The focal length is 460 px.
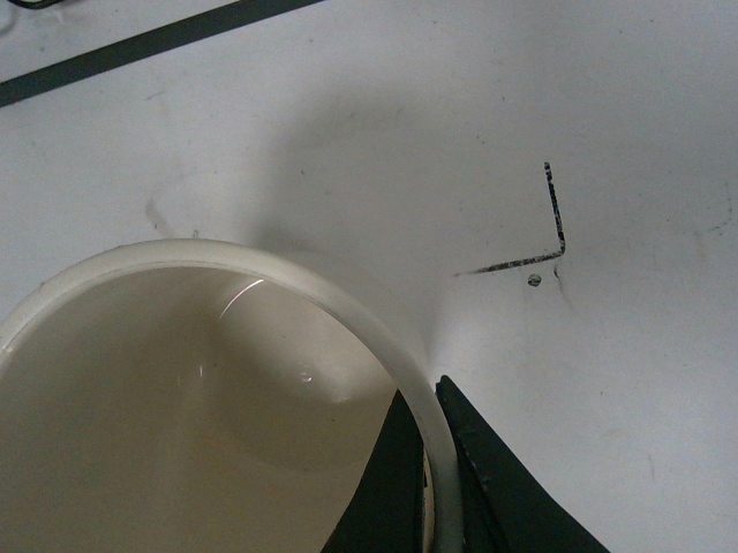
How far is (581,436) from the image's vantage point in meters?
0.171

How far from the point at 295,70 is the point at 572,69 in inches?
4.26

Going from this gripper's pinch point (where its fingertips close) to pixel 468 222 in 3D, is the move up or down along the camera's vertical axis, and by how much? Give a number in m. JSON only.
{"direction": "up", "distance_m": 0.045}

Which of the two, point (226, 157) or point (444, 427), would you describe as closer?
point (444, 427)

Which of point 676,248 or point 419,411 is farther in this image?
point 676,248

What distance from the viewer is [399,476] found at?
2.81 inches

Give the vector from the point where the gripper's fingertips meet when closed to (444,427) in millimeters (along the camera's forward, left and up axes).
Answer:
(-23, -5, -2)

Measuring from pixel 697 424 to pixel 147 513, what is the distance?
18.2cm

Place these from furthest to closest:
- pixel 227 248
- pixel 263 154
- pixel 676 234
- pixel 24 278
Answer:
pixel 24 278, pixel 263 154, pixel 676 234, pixel 227 248

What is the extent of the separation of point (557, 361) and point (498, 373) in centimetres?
2.2

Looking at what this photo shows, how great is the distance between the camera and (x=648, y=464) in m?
0.167

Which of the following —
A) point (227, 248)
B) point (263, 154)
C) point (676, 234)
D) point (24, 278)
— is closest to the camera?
point (227, 248)

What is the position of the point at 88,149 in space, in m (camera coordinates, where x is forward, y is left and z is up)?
(0.206, 0.127, 0.060)

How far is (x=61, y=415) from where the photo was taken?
0.098 m

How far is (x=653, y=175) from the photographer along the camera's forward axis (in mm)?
166

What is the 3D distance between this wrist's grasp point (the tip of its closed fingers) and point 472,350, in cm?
8.4

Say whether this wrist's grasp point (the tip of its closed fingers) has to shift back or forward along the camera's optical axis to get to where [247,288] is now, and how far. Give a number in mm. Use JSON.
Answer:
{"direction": "forward", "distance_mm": 60}

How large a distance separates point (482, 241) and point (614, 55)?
0.083 meters

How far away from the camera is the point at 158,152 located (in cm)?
19.9

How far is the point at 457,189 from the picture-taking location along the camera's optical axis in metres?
0.178

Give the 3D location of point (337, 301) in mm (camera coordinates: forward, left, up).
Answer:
(76, 5, -3)

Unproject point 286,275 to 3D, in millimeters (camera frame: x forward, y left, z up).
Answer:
(75, 14, 1)

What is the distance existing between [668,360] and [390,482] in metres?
0.142

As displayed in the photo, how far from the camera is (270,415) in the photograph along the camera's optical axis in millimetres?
163

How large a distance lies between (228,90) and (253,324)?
103 millimetres

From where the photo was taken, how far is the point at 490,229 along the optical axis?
0.176 metres

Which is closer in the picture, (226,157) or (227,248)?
(227,248)
